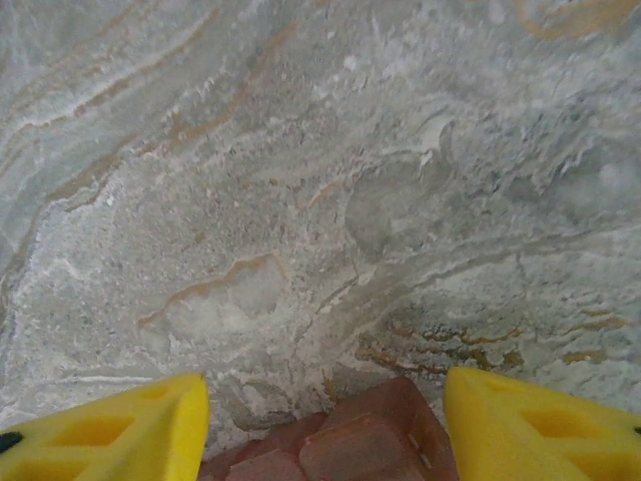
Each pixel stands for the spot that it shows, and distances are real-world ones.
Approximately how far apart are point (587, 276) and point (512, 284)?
0.015m

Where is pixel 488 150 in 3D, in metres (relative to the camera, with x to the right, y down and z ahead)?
(0.037, -0.020, 0.086)

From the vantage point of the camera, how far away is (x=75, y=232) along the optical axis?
15.1cm

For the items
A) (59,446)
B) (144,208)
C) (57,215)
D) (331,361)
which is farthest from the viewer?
(57,215)

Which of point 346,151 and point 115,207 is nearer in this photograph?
point 346,151

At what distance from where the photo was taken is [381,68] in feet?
0.303

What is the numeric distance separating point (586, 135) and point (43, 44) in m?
0.174

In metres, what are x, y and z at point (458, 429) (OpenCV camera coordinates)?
(0.030, 0.042, 0.086)

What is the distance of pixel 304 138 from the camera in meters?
0.104

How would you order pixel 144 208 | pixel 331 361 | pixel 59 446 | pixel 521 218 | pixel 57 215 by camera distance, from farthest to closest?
pixel 57 215, pixel 144 208, pixel 331 361, pixel 521 218, pixel 59 446

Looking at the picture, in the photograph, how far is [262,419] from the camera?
12.7 centimetres

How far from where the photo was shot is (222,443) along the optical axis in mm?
136

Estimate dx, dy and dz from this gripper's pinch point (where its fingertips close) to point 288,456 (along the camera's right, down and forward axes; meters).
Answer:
(-0.009, 0.019, 0.004)

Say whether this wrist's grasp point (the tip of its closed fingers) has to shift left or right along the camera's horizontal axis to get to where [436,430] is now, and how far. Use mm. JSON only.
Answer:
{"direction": "right", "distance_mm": 27}

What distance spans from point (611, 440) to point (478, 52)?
76mm

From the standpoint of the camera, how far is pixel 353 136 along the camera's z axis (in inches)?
3.87

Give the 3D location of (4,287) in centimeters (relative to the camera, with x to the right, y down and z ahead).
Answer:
(-14.7, 2.1, 17.9)

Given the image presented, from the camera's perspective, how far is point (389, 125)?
0.308 ft

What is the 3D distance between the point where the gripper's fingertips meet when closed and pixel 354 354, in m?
0.018

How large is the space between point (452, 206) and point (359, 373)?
5.2cm

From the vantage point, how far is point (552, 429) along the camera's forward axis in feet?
0.236

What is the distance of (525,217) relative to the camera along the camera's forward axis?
0.279 feet

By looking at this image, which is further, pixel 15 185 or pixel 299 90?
pixel 15 185

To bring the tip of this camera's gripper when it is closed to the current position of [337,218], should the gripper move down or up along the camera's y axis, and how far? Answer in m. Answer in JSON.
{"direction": "up", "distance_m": 0.041}

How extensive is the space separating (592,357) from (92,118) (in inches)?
6.45

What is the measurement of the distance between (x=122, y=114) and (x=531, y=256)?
0.425 ft

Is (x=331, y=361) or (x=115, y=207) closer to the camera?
(x=331, y=361)
